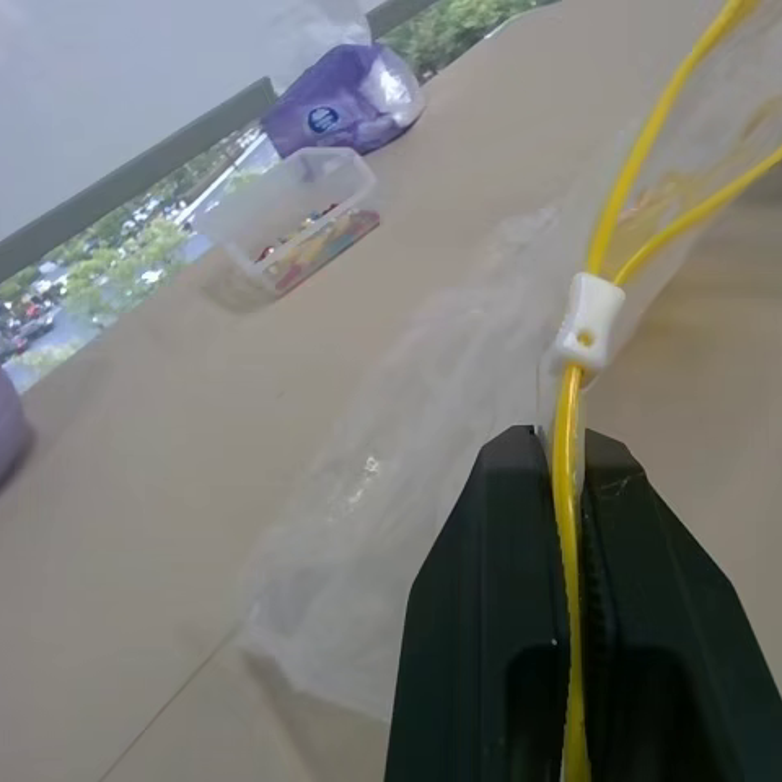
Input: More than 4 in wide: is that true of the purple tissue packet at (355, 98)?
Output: nope
